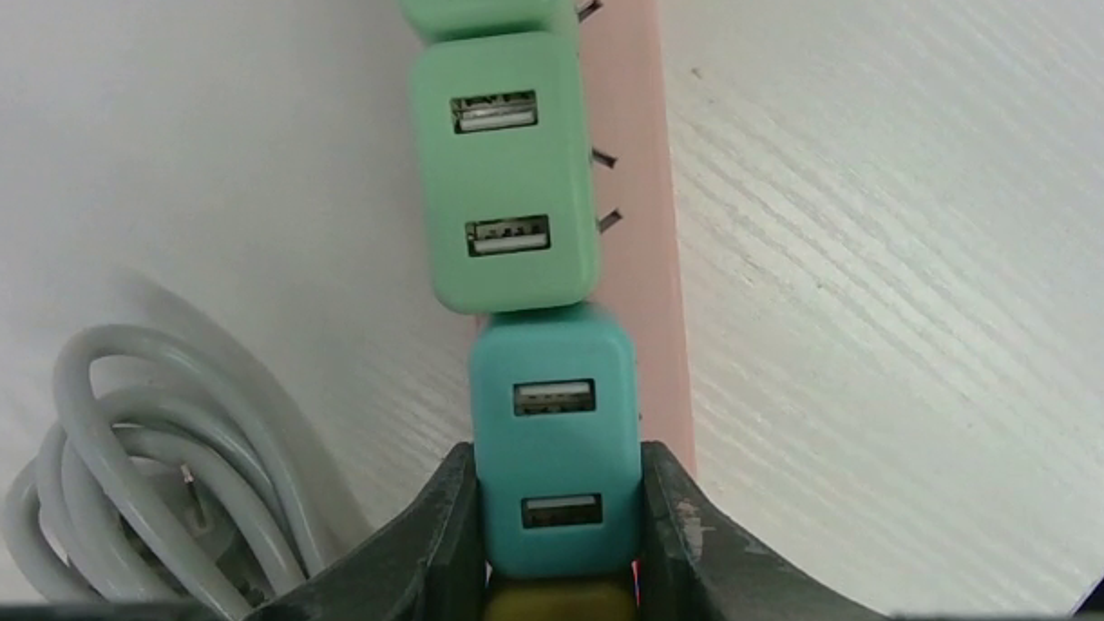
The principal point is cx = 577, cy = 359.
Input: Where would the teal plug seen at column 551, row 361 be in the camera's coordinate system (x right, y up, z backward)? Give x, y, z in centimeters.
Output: [-0.4, 0.0, -11.6]
